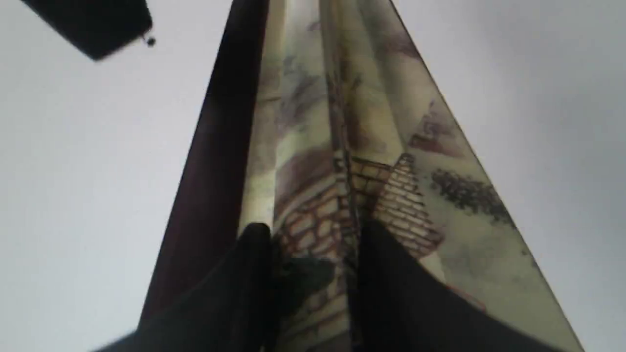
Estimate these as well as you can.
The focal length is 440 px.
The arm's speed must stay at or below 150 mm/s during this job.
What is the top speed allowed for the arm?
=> 150 mm/s
Quick one: depth of the spot at [218, 170]?
=> About 13.5 centimeters.
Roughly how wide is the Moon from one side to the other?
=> About 3,474 km
how far the spot at [218, 170] from the spot seen at [371, 147]
=> Looks like 4.7 centimeters.
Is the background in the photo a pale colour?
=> Yes, the background is a pale grey.
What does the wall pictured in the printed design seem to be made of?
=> Bricks or stone blocks
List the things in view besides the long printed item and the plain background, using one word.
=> Gripper
